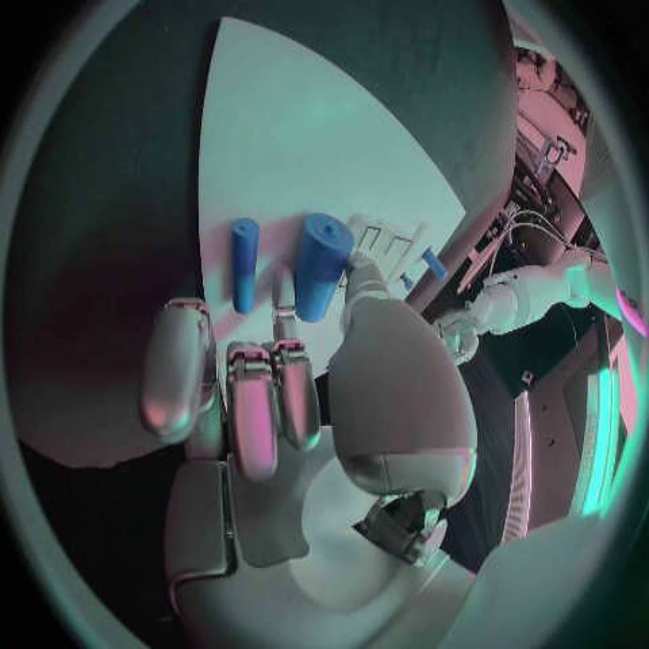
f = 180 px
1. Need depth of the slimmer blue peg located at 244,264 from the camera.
0.09 m
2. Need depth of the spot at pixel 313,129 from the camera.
0.07 m
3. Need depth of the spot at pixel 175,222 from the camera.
0.07 m
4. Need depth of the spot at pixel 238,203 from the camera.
0.08 m
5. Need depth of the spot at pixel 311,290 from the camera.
0.13 m
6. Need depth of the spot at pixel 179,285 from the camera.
0.09 m
